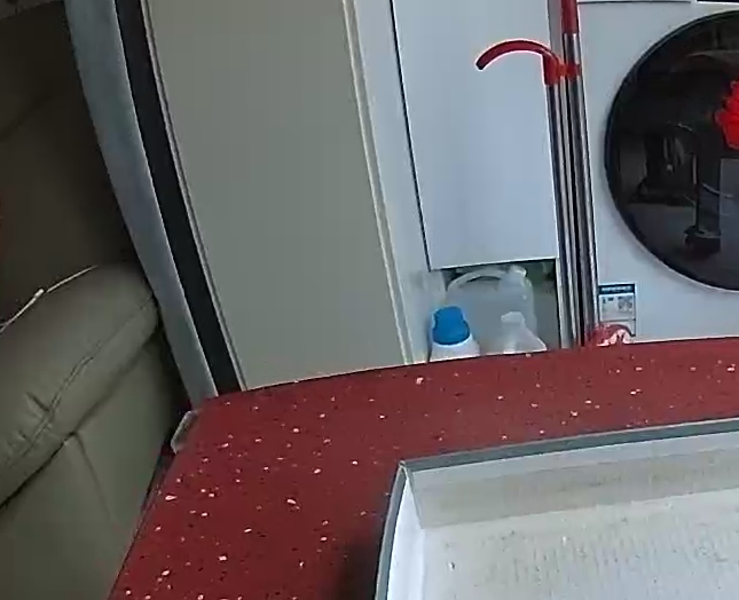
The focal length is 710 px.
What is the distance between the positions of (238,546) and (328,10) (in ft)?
2.23

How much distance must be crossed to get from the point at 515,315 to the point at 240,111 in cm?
59.9

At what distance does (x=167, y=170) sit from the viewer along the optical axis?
37.05 inches

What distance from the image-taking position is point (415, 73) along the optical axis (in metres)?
1.14

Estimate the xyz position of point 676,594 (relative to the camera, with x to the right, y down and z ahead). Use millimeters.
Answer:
(109, 104, 219)

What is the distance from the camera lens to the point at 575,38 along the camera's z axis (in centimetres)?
86.8

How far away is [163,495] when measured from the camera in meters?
0.37

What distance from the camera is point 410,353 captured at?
3.330ft

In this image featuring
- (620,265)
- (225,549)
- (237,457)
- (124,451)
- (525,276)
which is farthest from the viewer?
(525,276)

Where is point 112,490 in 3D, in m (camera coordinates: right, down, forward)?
(-0.345, 0.221, 0.864)

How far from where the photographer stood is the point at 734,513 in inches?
9.74

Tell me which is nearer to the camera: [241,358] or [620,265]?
[241,358]

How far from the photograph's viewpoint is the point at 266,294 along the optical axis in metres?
0.99

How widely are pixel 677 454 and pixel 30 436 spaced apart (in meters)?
0.69

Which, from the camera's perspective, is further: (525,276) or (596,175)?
(525,276)

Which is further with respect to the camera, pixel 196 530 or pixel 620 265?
pixel 620 265

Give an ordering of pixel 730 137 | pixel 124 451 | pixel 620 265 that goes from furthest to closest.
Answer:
pixel 620 265
pixel 730 137
pixel 124 451

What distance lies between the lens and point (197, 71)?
0.87 meters

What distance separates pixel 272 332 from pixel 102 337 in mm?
248

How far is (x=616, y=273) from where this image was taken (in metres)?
1.17

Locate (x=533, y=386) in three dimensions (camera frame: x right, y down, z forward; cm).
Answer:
(9.0, 4.7, 37.8)

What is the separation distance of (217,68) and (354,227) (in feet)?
0.93

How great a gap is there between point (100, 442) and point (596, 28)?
90.5 cm
